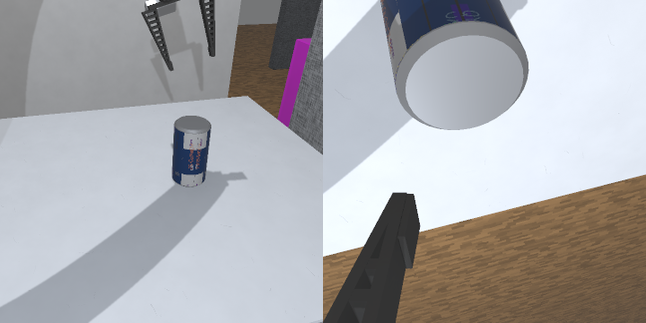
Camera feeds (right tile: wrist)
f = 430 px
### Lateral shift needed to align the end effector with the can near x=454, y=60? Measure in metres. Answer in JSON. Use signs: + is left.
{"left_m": 0.032}

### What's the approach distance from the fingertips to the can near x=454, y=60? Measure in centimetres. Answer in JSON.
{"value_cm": 9.2}

